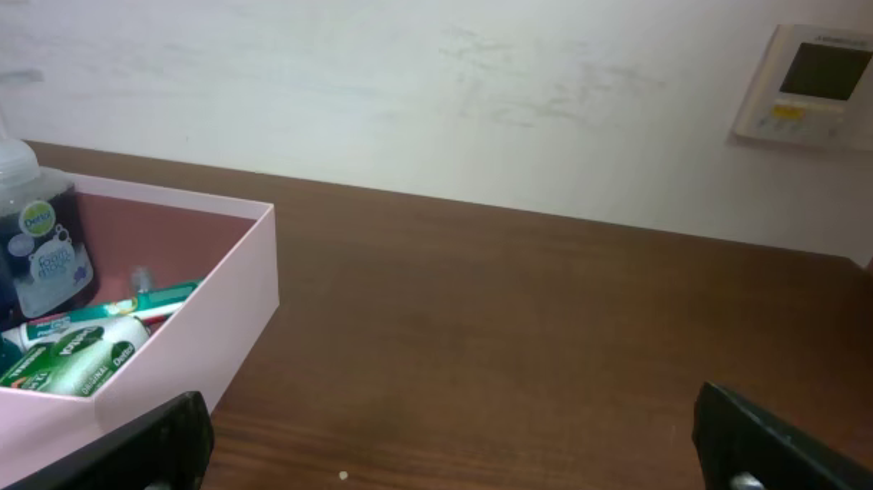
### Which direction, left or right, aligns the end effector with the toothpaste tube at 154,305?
left

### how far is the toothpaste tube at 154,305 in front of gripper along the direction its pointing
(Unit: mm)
213

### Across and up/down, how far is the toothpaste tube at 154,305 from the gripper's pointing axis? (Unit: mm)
left: 204; down: 107

